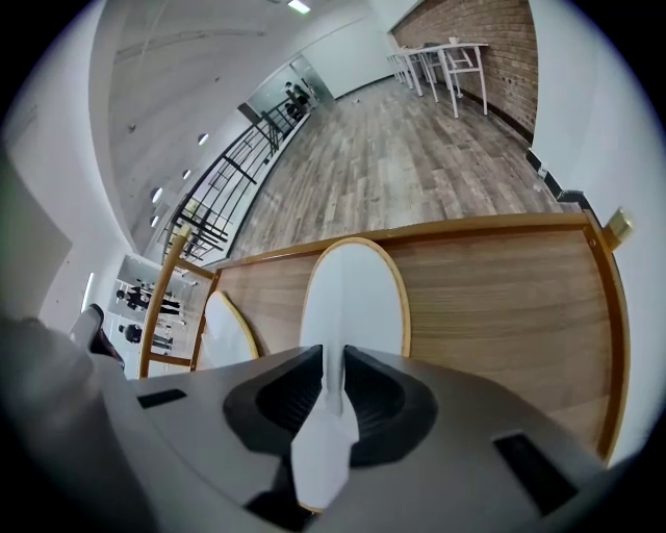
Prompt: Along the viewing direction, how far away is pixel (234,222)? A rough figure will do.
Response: 8 feet

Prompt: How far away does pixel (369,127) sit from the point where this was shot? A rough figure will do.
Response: 5 feet

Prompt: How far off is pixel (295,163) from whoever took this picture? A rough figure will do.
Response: 8 feet

